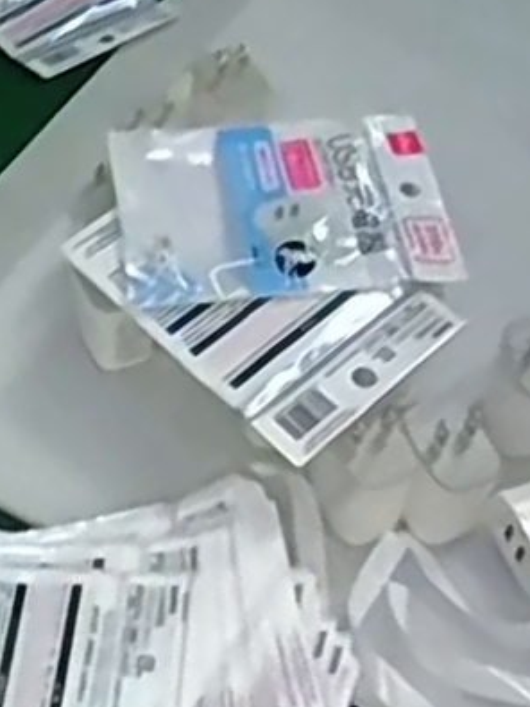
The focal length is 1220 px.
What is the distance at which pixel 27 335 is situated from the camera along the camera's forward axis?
0.543 meters

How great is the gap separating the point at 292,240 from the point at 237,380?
2.70 inches

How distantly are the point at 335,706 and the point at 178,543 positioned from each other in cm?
8.3

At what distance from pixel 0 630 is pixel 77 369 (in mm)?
131

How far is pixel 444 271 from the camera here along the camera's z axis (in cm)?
50.5

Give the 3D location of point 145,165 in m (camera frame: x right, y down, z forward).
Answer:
(-0.051, -0.081, 0.521)

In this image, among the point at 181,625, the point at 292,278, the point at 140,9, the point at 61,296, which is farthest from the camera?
the point at 140,9

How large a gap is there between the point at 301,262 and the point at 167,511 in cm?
11.4

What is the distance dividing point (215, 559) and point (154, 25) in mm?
351

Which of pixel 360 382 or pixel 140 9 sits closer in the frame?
pixel 360 382

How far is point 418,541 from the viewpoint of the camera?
1.659ft

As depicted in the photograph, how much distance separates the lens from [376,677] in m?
0.463

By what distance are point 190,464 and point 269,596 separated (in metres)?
0.084

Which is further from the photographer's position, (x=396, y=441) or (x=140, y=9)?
(x=140, y=9)

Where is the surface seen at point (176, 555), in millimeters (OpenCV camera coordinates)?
(-34, 77, 468)

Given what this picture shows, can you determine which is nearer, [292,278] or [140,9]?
[292,278]

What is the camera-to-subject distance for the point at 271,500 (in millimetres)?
491

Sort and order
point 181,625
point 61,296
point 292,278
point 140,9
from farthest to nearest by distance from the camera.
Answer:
1. point 140,9
2. point 61,296
3. point 292,278
4. point 181,625

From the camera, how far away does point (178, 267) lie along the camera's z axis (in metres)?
0.490

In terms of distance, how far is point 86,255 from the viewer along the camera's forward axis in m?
0.502

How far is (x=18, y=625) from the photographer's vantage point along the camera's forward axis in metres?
0.456

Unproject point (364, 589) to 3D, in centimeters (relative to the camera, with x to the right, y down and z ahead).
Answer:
(3.8, 9.2, 48.6)

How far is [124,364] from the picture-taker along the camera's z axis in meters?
0.538
